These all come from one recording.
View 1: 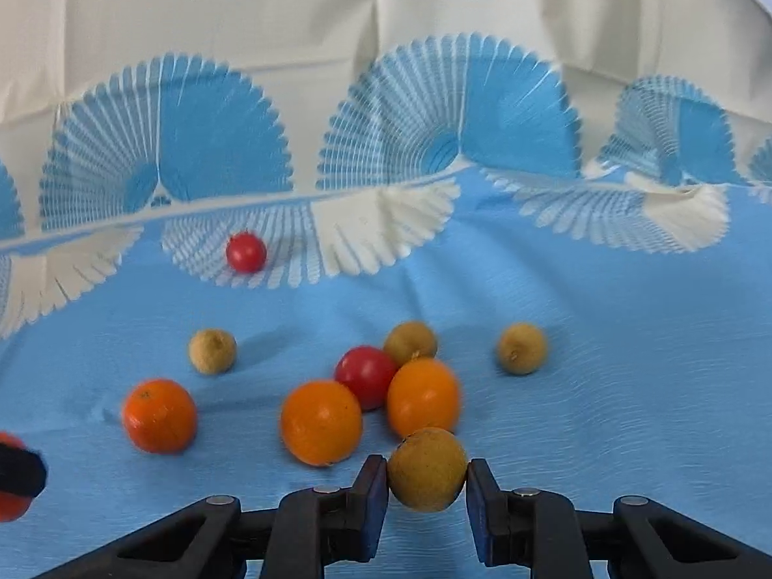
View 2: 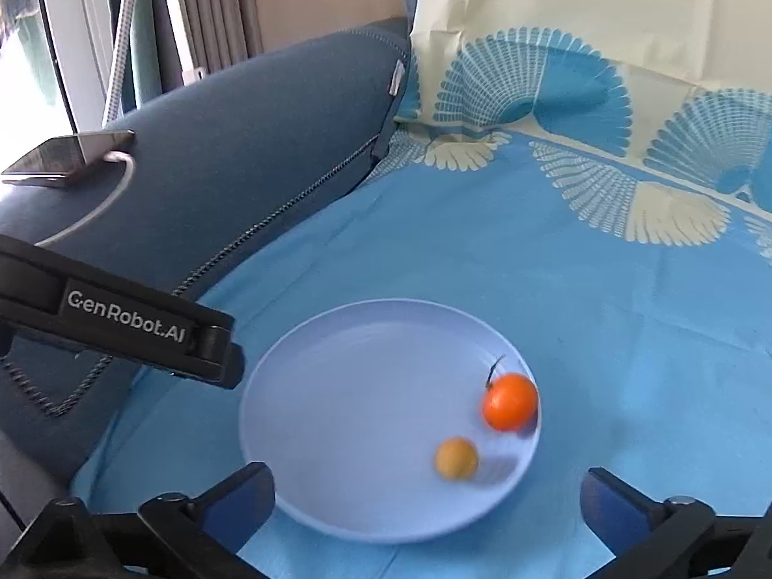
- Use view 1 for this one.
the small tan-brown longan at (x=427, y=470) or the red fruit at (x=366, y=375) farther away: red fruit
